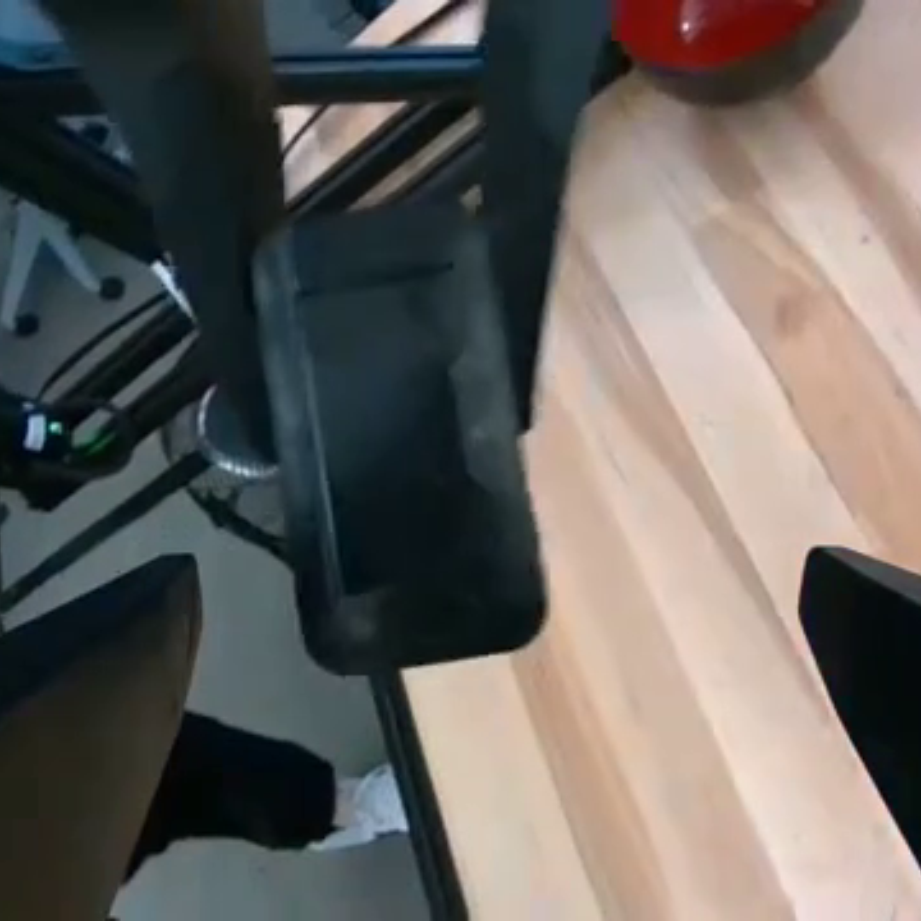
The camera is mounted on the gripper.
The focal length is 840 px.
[request] distance from fingertips to the black block seen at 395,438? Reply in plain English.
[reply] From the fingertips, the distance to the black block seen at 395,438 comes to 2.8 centimetres.
